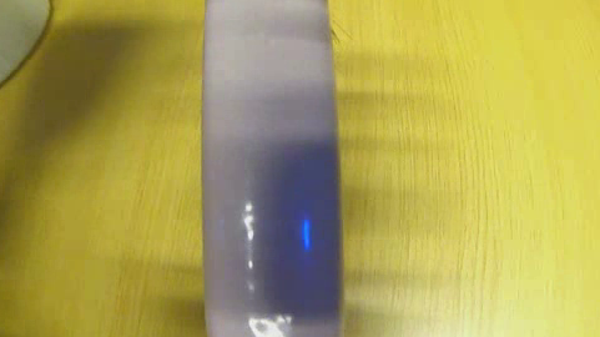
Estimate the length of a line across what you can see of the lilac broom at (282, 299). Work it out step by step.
Physical size ~ 3.4 cm
Edges: (204, 301), (340, 298)
Apparent size = sqrt((340 - 204)**2 + (301 - 298)**2) = 136 px
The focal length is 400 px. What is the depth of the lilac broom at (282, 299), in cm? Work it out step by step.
Distance = focal length * physical size / apparent size = 400 * 3.4 / 136 = 10.0 cm
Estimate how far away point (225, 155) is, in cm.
9.6
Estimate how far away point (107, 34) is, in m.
0.274
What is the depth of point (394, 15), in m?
0.244
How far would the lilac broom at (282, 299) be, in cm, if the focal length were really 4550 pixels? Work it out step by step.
Distance = focal length * physical size / apparent size = 4550 * 3.4 / 136 = 113.8 cm
